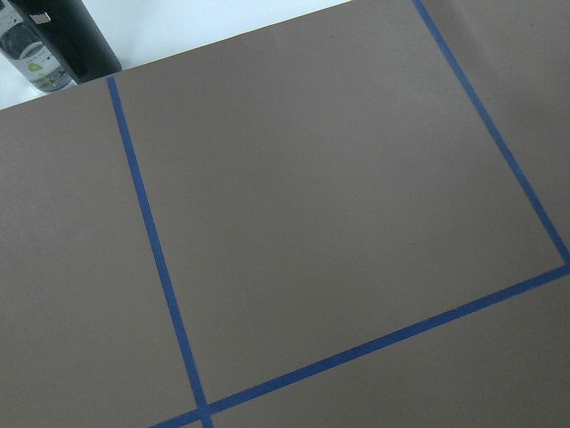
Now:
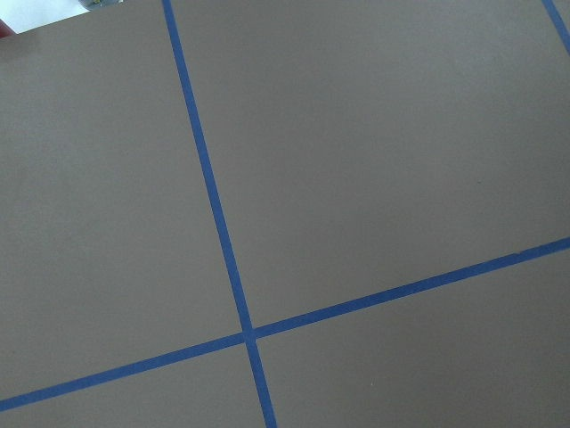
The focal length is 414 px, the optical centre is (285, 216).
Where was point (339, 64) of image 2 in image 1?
[279, 139]
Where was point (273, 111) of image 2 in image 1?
[219, 186]
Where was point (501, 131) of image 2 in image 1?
[430, 194]
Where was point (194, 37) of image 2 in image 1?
[140, 119]
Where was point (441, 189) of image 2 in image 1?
[379, 252]
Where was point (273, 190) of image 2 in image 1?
[222, 262]
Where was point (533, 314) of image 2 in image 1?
[474, 366]
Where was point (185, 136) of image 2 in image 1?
[134, 215]
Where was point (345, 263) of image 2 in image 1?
[294, 330]
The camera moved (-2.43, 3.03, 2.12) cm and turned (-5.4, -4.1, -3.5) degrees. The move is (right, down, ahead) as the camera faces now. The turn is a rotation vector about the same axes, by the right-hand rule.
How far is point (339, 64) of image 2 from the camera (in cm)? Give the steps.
In image 1: (279, 139)
Lens distortion: small
With the camera's turn undone = (279, 139) rotated by (5.4, 4.1, 3.5) degrees = (315, 98)
Shift in y = 98 - 64 = 34 px
Pixels from centre = 98 - 216 = -118 px
Depth = (focal length × move down - pixels from centre × move ahead) / shift = (414 × 3.03 - (-118) × 2.12) / 34 = (1254.42 - (-250.16)) / 34 = 1504.58 / 34 = 44.3 cm
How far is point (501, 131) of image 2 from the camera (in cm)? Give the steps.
In image 1: (430, 194)
Lens distortion: small
With the camera's turn undone = (430, 194) rotated by (5.4, 4.1, 3.5) degrees = (468, 164)
Shift in x = 468 - 501 = -33 px
Pixels from centre = 468 - 285 = 183 px
Depth = (focal length × move right - pixels from centre × move ahead) / shift = (414 × (-2.43) - 183 × 2.12) / (-33) = (-1006.02 - 387.96) / (-33) = -1393.98 / (-33) = 42.2 cm
